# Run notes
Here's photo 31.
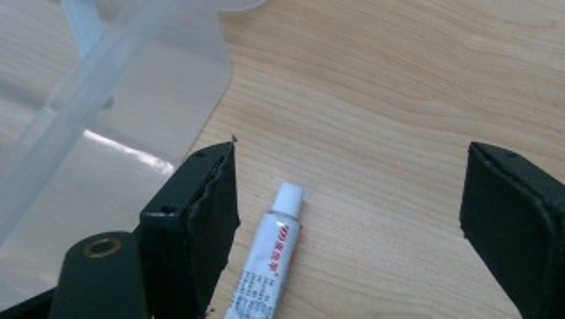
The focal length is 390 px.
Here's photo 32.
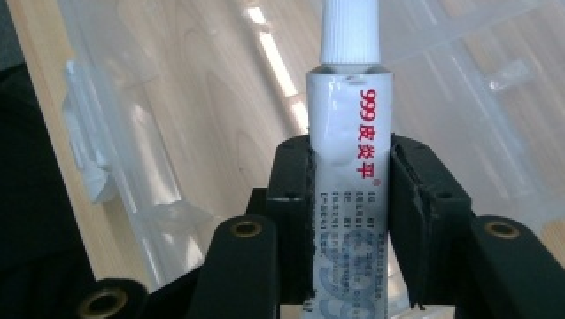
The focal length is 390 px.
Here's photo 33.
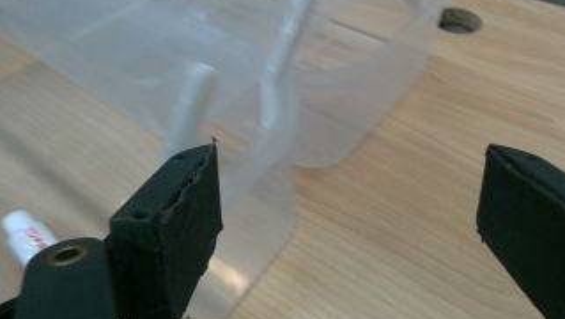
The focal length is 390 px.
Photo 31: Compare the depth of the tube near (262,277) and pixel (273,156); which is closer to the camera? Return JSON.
{"value": "tube near (262,277)"}
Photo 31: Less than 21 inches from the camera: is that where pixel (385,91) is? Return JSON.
{"value": true}
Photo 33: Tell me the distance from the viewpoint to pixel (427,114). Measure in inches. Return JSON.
{"value_in": 11.3}
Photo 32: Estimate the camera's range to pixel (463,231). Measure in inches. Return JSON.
{"value_in": 2.9}
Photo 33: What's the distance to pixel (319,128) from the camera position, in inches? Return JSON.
{"value_in": 10.2}
